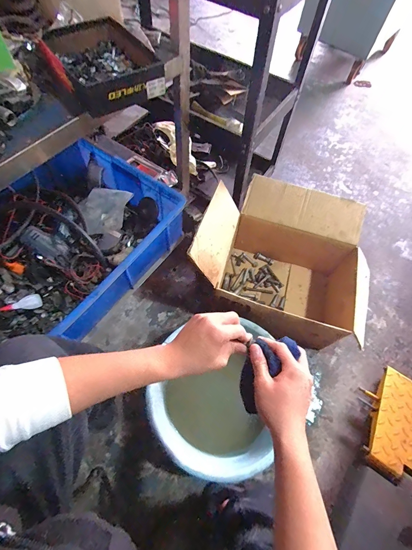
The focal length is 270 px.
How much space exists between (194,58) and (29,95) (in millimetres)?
695

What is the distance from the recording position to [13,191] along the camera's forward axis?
0.705 metres

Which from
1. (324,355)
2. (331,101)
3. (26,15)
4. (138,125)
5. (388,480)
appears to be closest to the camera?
(26,15)

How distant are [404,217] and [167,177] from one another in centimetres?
111.1

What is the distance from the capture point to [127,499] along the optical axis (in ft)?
2.426

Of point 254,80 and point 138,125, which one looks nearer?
point 254,80

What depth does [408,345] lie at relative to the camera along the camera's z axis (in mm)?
963

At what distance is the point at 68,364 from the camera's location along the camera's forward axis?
1.133ft

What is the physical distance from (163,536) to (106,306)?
607 millimetres

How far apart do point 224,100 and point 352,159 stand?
0.887 metres

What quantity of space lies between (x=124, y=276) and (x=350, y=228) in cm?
73.8

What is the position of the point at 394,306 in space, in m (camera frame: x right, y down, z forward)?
(0.721, 0.122, 1.041)

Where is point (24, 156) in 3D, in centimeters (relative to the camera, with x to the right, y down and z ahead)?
(-31.0, -20.1, 46.4)

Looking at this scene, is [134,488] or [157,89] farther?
[134,488]

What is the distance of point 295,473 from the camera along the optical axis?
1.030ft

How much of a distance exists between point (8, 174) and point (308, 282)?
3.127 feet

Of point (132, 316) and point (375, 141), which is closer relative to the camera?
point (132, 316)

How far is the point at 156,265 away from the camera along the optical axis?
83.9cm

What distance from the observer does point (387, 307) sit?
1.036 metres

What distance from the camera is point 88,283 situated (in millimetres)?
694

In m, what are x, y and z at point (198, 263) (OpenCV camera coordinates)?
(-0.020, -0.031, 0.723)

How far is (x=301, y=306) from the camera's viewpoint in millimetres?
988

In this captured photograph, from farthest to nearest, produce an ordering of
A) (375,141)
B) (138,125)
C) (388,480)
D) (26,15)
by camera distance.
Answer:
(375,141) → (138,125) → (388,480) → (26,15)
